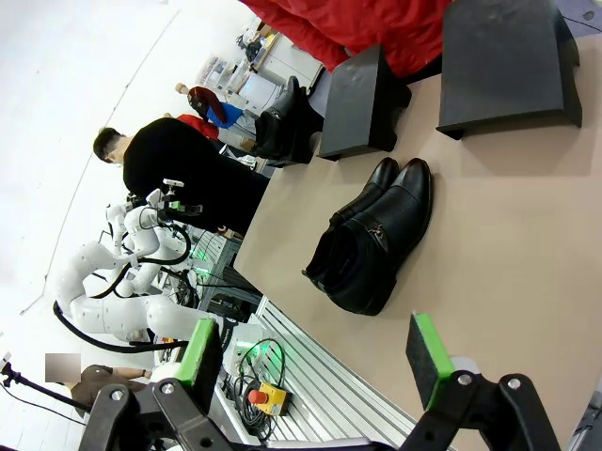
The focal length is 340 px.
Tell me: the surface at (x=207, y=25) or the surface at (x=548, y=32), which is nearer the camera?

The surface at (x=548, y=32).

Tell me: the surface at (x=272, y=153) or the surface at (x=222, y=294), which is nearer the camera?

The surface at (x=272, y=153).

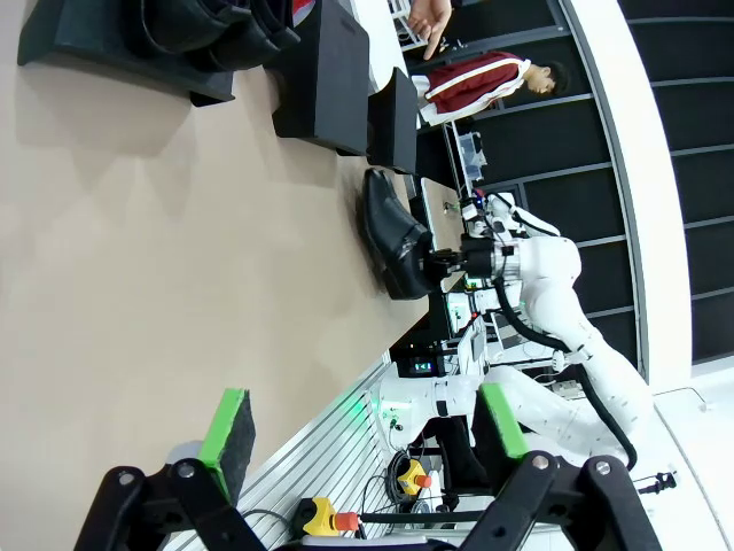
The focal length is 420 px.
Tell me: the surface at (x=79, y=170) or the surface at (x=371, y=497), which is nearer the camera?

The surface at (x=79, y=170).

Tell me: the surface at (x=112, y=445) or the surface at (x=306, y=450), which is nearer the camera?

The surface at (x=112, y=445).

